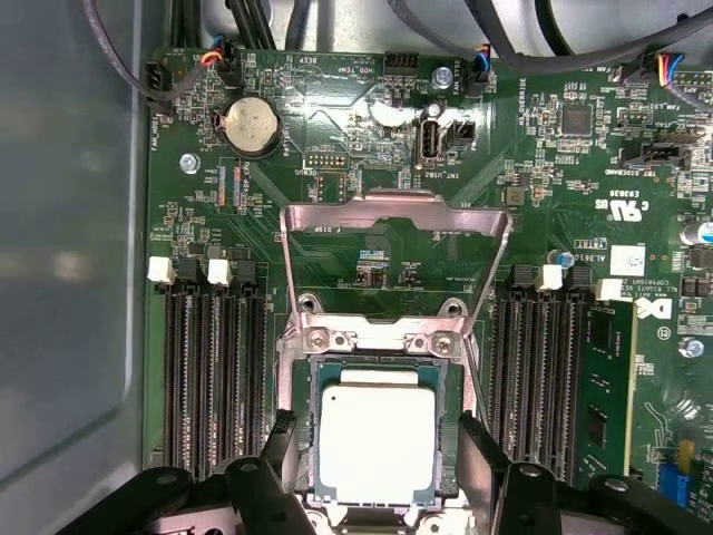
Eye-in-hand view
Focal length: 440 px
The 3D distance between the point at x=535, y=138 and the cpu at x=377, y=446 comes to 0.131 m.
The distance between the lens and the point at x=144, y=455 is 0.172 m.
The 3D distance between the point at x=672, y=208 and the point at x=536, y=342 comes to 0.075 m.
